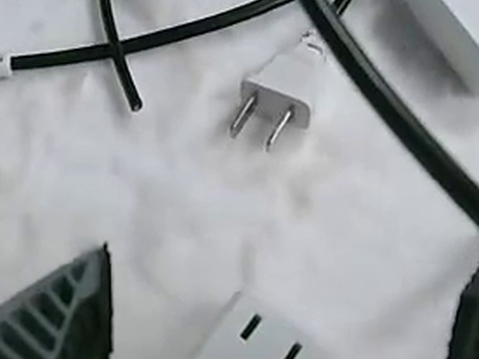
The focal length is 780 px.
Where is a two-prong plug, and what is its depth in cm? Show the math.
Location: (282, 91)
Endpoints: (247, 77), (316, 99)
Span in pixels = sqrt((316 - 247)**2 + (99 - 77)**2) = 72 px
Actual span ~ 2.2 cm
Depth = focal length * actual span / span in pixels = 780 * 2.2 / 72 = 23.8 cm
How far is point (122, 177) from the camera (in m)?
0.24
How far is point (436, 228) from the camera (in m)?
0.22
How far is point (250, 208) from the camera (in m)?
0.23
